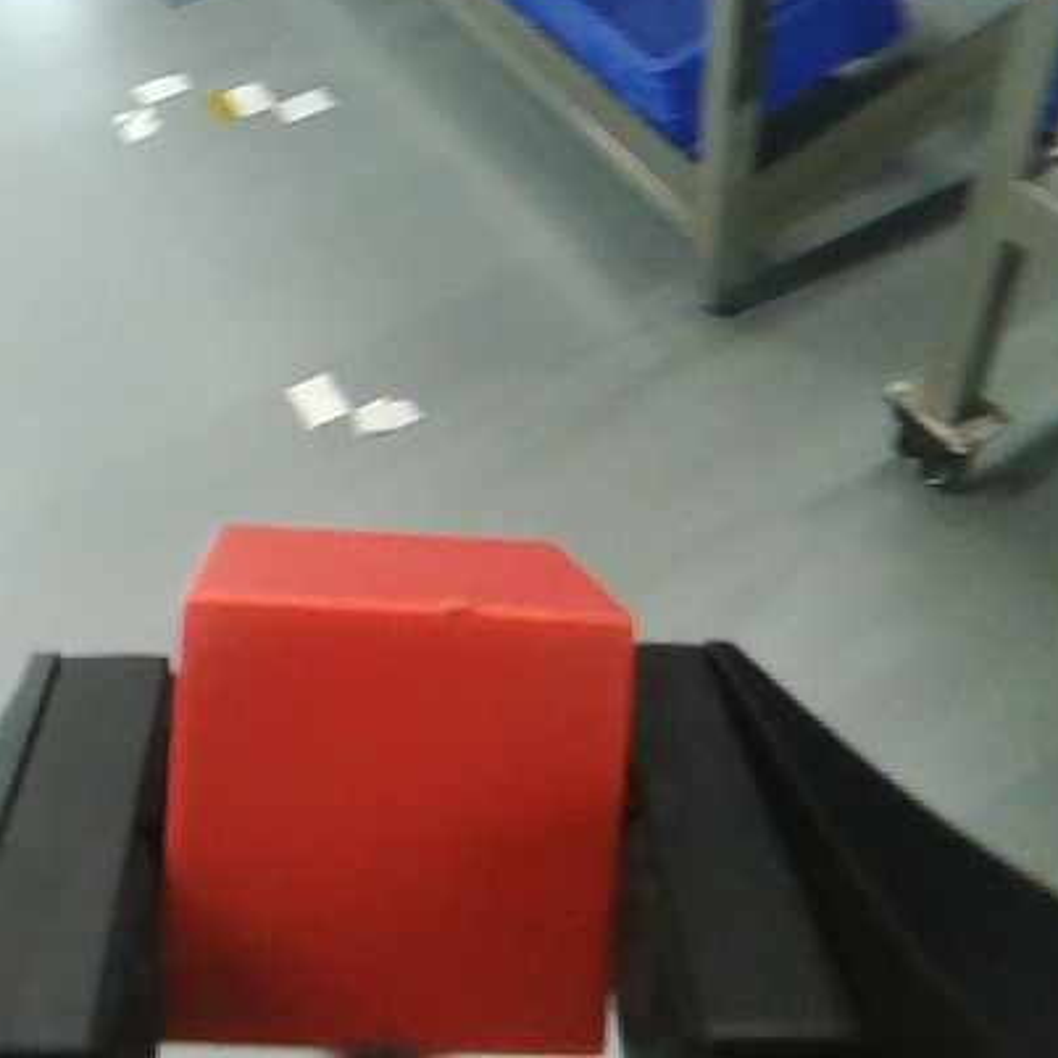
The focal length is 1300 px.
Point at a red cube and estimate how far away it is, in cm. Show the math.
Pixel: (403, 709)
Edges: (172, 780), (621, 805)
Span in the image = √((621 − 172)² + (805 − 780)²) = 450 px
Real span ≈ 3.5 cm
Depth = focal length × real span ÷ span in the image = 1300 × 3.5 ÷ 450 = 10.1 cm
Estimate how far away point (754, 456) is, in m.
1.27
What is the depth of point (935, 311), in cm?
135.7
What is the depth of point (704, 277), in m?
1.37
